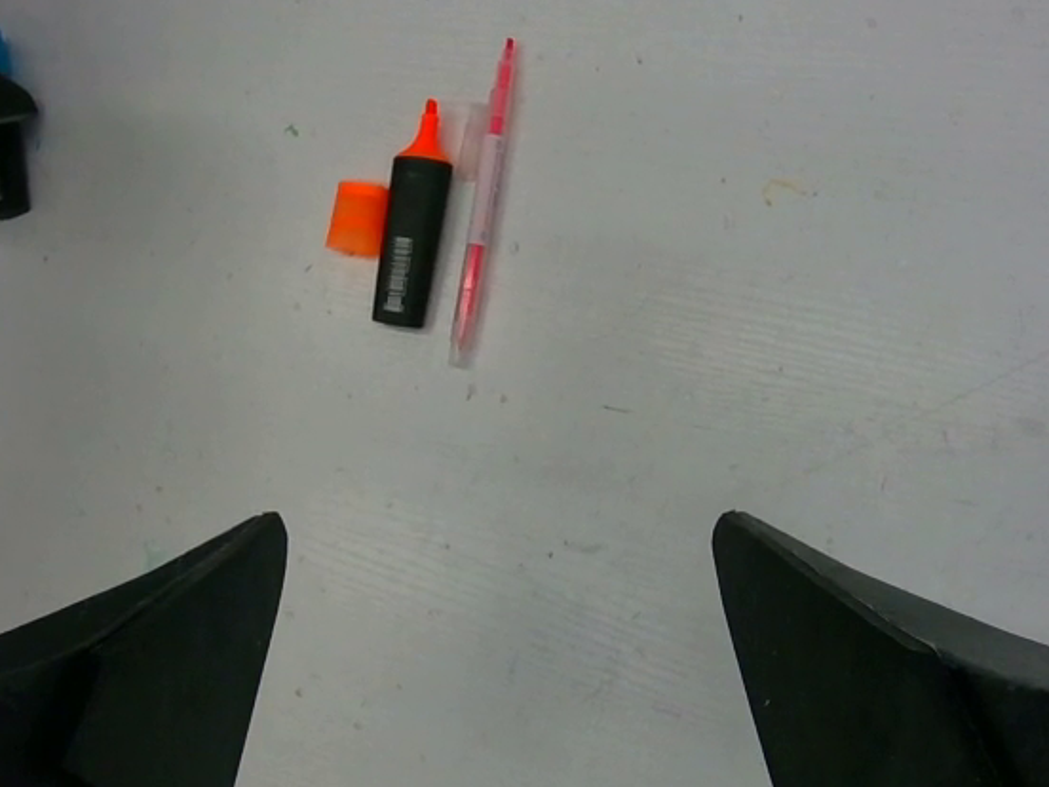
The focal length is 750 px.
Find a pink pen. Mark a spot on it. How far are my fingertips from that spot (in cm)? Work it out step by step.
Where the fingertips would meet: at (498, 497), depth ≈ 14.9 cm
Pink pen: at (487, 185), depth ≈ 32.1 cm
Ahead = object depth - fingertip depth = 32.1 - 14.9 = 17.2 cm
Right of the fingertips ≈ -0.6 cm
Down from the fingertips ≈ -11.3 cm
Straight-line distance = √(ahead² + right² + down²) = √(17.2² + (-0.6)² + (-11.3)²) = 20.6 cm
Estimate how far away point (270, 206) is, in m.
0.36
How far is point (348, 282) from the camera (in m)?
0.35
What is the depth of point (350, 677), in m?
0.34
